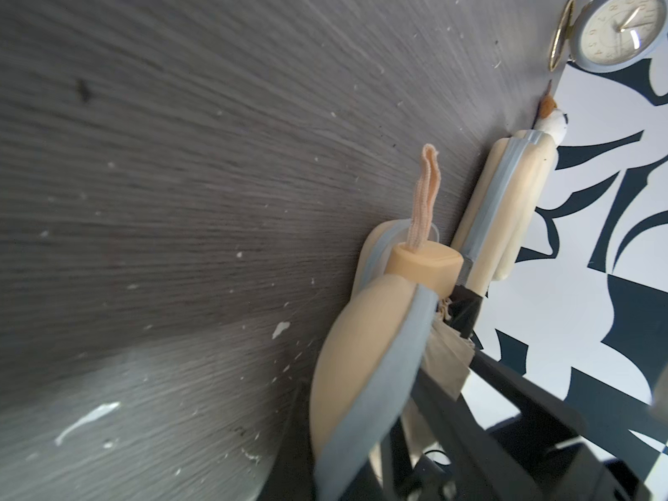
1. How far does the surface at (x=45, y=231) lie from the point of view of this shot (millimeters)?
61 millimeters.
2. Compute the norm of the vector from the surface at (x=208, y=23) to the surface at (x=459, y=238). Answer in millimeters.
276 millimeters.
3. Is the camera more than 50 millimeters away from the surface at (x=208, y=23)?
Yes.
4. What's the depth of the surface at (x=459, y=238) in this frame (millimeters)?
292 millimeters.
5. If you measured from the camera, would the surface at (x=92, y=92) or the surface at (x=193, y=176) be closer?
The surface at (x=92, y=92).
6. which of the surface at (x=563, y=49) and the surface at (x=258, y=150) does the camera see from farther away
The surface at (x=563, y=49).
